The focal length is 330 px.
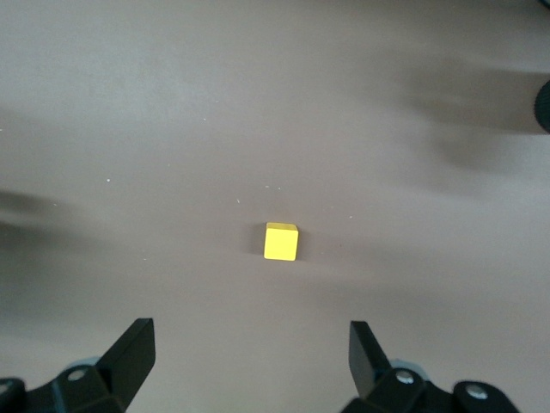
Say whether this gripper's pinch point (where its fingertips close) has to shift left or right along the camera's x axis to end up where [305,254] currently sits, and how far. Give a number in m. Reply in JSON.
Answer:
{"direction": "right", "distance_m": 0.060}

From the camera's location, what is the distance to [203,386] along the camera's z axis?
0.621m

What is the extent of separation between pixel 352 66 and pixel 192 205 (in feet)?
1.131

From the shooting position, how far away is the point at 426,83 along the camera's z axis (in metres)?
0.532

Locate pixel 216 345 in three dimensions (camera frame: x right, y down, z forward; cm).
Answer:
(-11.2, 25.2, 60.7)

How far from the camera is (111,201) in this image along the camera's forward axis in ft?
1.842

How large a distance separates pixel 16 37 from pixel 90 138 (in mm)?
186

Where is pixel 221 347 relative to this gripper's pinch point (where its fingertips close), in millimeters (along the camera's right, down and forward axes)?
(-92, 195, 443)

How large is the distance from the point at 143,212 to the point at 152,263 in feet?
0.303

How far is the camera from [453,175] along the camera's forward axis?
55.6 centimetres

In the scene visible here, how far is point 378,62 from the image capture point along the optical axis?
52.6 cm

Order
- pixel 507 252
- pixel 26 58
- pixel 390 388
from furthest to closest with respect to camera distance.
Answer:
pixel 507 252
pixel 26 58
pixel 390 388

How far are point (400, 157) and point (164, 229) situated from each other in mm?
416

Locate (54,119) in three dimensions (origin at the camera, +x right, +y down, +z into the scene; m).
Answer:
(-0.364, -0.145, 0.539)

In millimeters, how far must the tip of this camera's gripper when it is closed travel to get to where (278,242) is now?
359

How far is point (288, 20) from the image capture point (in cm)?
51.6

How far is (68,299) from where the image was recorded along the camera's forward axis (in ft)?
1.937

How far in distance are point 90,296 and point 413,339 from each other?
590 millimetres

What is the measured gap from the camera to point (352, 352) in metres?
0.146

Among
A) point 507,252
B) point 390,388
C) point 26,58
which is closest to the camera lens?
point 390,388

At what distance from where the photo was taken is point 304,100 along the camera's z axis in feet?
1.757

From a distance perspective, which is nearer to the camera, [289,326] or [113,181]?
[113,181]

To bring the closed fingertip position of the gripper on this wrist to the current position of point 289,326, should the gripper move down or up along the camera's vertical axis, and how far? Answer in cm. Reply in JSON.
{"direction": "down", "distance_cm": 15.5}

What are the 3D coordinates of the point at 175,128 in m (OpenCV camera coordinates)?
(-0.166, -0.129, 0.542)

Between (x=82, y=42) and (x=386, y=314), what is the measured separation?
683mm

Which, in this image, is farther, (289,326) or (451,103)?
(289,326)

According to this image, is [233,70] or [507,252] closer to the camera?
[233,70]
